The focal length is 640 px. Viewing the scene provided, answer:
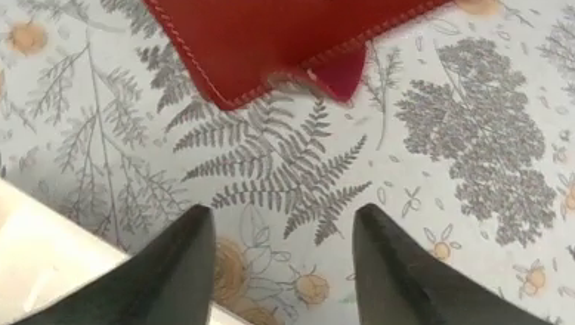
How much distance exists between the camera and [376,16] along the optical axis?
0.20 m

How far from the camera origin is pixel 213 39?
20.2 centimetres

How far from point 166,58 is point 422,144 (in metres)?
0.16

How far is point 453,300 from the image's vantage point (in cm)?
8.9

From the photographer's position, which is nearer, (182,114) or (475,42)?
(182,114)

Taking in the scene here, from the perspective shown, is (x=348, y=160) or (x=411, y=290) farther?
(x=348, y=160)

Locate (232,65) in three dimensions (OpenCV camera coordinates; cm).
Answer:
(-1.8, -3.2, 20.7)

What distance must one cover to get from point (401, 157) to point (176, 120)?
0.446ft

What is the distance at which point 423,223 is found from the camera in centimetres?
38.3

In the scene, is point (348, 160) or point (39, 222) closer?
point (39, 222)

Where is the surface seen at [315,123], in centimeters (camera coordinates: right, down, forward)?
(1.7, -2.4, 38.4)

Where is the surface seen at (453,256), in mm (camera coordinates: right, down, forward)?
(98, 55, 382)

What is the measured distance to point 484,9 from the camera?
408 millimetres

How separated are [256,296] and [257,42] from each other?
0.20 m

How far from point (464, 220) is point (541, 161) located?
0.06m

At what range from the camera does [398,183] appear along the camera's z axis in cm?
38.4

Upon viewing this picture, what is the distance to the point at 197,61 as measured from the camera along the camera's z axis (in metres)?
0.21

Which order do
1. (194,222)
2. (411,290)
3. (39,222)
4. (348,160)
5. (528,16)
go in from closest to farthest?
1. (411,290)
2. (194,222)
3. (39,222)
4. (348,160)
5. (528,16)

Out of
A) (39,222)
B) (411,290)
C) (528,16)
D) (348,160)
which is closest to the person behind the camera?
(411,290)

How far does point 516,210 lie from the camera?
1.282ft

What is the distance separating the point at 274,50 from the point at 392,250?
4.31 inches

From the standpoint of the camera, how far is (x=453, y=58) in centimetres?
40.0

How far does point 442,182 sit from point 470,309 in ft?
1.02
